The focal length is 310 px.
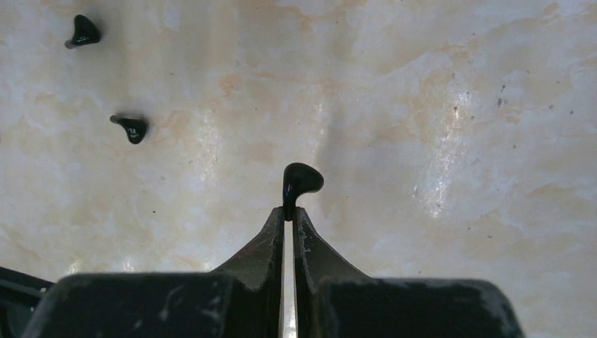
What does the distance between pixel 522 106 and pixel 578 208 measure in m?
0.07

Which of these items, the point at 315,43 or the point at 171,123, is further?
the point at 171,123

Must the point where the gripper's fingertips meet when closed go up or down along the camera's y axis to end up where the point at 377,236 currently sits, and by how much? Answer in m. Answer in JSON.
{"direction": "down", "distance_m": 0.023}

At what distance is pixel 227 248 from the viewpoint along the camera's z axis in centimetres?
23.4

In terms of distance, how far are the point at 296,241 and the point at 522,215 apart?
6.05 inches

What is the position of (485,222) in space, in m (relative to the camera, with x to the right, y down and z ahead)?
(0.114, 0.031, 0.184)

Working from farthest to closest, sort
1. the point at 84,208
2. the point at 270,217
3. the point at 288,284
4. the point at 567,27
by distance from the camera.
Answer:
1. the point at 84,208
2. the point at 567,27
3. the point at 270,217
4. the point at 288,284

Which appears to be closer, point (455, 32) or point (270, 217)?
point (270, 217)

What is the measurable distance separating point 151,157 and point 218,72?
84mm

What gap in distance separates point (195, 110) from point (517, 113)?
19.5 centimetres

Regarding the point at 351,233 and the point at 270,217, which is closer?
the point at 270,217

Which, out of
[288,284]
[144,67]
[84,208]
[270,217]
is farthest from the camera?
[84,208]

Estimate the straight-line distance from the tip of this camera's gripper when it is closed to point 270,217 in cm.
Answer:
2.5

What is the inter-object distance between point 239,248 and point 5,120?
0.724ft

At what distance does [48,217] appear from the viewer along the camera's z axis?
27.0cm

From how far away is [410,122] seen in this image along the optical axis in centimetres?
17.8

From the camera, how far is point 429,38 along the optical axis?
16.3 cm

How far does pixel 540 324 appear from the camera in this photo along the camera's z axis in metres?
0.19

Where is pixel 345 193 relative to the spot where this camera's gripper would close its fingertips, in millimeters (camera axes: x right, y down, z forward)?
(34, -5, 50)

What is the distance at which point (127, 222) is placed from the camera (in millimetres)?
249

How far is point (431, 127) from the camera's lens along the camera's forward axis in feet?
0.58

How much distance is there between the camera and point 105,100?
221mm

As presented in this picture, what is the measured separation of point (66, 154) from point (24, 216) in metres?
0.09

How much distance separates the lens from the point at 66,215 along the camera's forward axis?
0.26 meters

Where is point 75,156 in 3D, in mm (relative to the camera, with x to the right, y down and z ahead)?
(-180, -12, 242)

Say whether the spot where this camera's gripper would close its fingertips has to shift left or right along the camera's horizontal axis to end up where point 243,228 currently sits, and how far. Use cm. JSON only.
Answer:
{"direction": "left", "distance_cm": 3.7}

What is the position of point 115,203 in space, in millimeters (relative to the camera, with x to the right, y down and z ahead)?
(-150, 26, 246)
